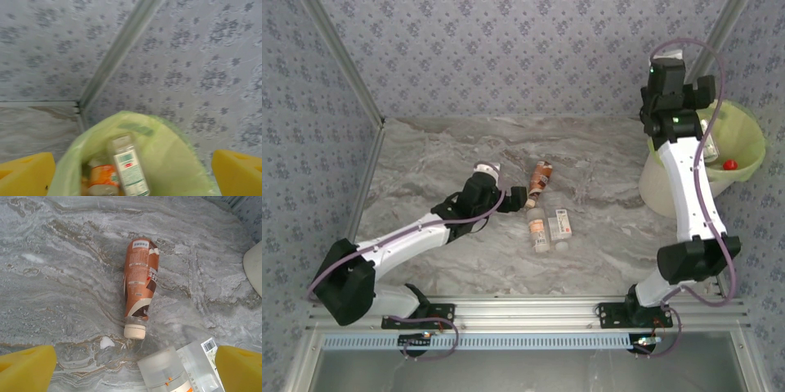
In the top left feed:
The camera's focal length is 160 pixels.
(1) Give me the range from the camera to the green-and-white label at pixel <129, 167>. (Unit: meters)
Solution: 0.298 meters
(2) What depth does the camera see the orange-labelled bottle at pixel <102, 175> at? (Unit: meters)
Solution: 0.326 meters
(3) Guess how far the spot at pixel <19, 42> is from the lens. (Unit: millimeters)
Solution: 359 millimeters
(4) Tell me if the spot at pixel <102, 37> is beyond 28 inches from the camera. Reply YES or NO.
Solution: NO
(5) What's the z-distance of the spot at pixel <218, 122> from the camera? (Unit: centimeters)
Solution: 29.1 centimeters
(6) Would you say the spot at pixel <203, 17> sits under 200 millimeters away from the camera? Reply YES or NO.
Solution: NO
